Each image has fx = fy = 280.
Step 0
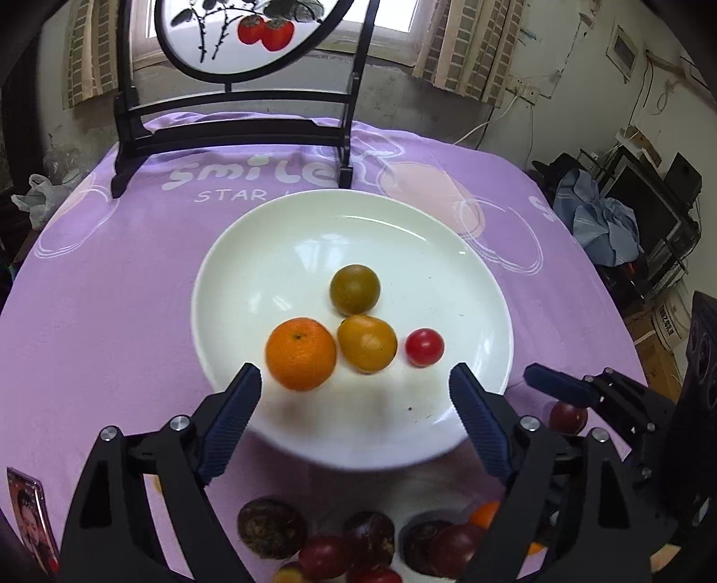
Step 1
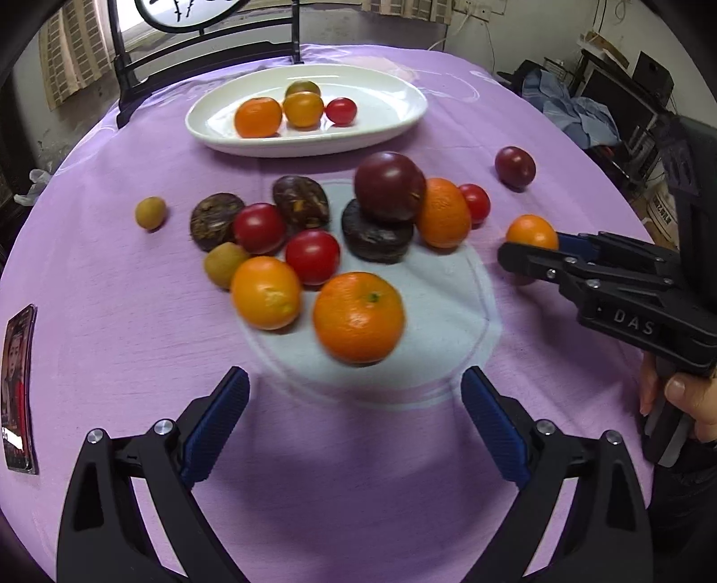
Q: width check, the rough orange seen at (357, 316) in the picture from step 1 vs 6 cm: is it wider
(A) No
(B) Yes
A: A
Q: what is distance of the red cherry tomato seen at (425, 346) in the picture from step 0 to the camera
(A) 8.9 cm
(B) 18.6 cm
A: B
